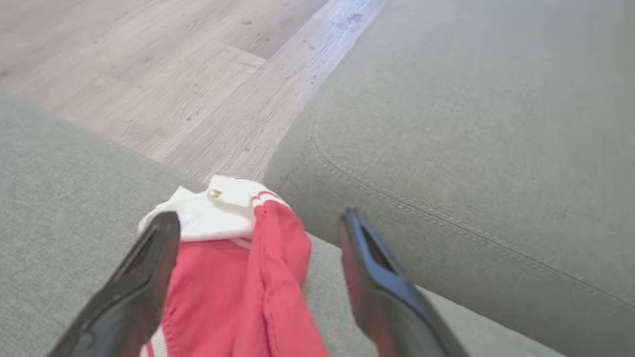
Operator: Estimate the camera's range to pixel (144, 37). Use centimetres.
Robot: 105.7 centimetres
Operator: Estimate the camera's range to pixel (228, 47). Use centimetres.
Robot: 110.3 centimetres
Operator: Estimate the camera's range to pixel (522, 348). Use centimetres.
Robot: 27.6 centimetres
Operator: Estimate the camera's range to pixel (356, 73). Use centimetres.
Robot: 49.6 centimetres
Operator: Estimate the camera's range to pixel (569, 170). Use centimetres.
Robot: 41.9 centimetres
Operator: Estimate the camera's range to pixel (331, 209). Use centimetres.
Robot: 39.9 centimetres
